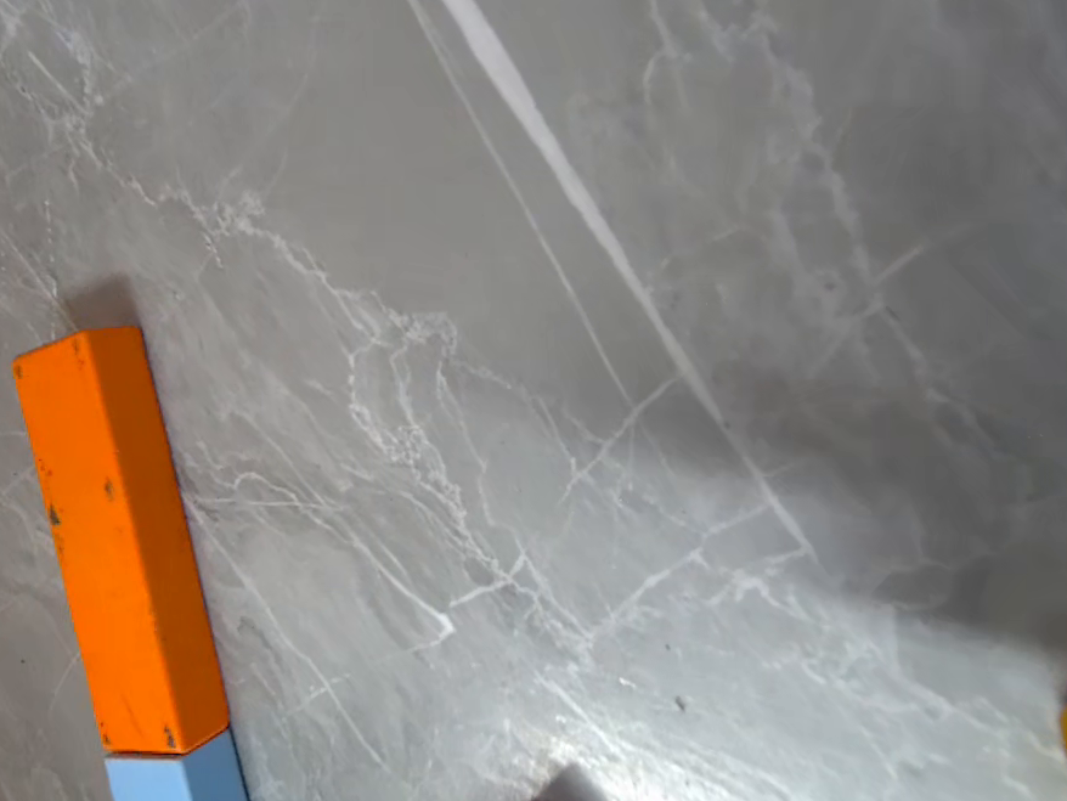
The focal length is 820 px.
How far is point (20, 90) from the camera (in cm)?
19.3
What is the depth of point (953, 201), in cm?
10.9
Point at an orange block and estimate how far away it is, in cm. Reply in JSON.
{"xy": [86, 383], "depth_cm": 17.5}
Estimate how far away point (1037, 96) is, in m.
0.103
